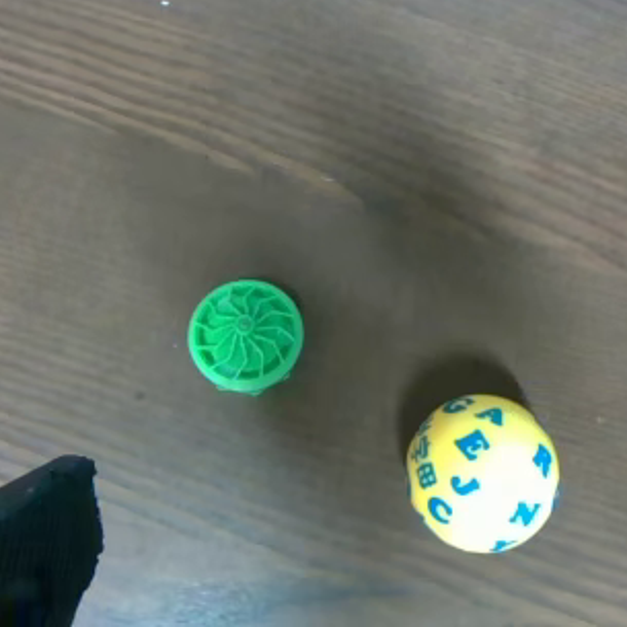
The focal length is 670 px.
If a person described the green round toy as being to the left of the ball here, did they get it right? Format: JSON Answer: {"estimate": "yes"}
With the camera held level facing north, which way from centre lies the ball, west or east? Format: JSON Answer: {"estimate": "east"}
